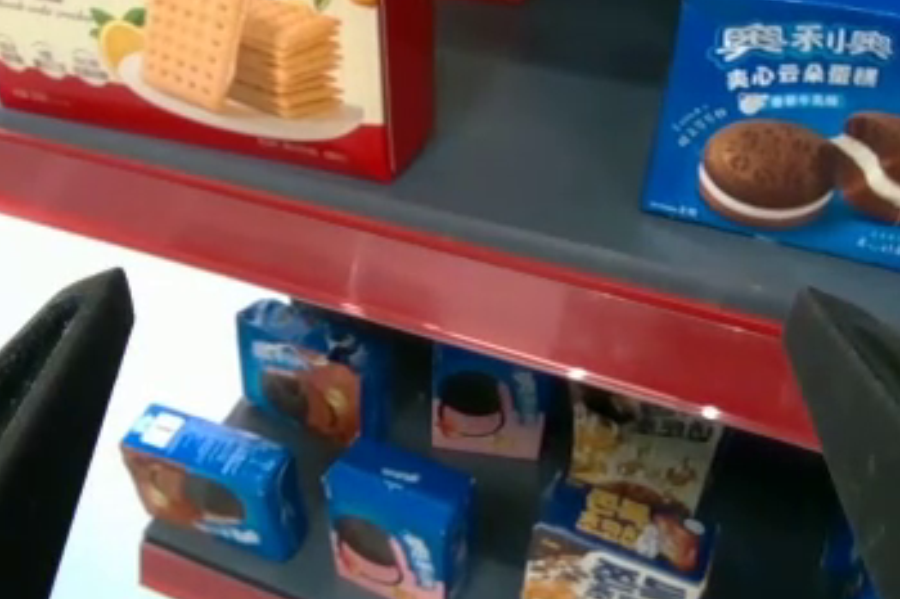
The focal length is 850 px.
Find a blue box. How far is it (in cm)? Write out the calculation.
Position in the image: (217, 482)
Edges: (121, 446), (302, 511)
Apparent size = sqrt((302 - 121)^2 + (511 - 446)^2) = 192 px
True size: about 15.2 cm
Distance = focal length * true size / apparent size = 850 * 15.2 / 192 = 67.3 cm
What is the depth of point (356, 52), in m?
0.312
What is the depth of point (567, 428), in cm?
74.6
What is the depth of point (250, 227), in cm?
36.3
